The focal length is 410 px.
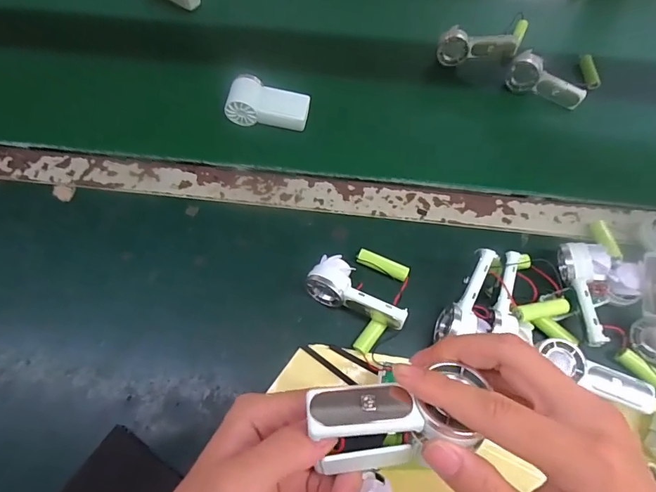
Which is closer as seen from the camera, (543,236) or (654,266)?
(654,266)

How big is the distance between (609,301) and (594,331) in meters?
0.051

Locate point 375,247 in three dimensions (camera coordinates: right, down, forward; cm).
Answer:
(4.7, 0.2, 41.8)

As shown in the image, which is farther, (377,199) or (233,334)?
(377,199)

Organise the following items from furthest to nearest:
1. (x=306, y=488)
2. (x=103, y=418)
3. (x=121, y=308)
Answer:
1. (x=121, y=308)
2. (x=103, y=418)
3. (x=306, y=488)

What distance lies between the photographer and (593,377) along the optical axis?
1.121 feet

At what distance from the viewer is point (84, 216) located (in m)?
0.420

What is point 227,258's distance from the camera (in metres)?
0.409

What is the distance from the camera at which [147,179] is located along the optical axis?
0.440 metres

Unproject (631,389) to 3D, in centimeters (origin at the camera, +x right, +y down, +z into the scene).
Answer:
(24.0, 11.4, 34.1)

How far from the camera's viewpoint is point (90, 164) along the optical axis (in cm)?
44.5

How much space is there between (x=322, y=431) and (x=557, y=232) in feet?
1.137

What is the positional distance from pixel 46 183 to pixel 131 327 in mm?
198

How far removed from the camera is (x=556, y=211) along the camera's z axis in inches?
17.54

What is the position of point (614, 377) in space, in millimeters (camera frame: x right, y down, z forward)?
(228, 105, 342)

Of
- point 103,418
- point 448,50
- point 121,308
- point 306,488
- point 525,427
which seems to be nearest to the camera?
point 525,427

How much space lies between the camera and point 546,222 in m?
0.440

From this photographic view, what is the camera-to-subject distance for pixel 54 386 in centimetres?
35.0

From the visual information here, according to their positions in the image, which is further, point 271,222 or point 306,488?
point 271,222

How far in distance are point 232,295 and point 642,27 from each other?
26.97 inches

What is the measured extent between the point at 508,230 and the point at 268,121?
28.7cm

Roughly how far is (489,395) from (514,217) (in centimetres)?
28.9

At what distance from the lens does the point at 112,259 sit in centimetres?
40.1
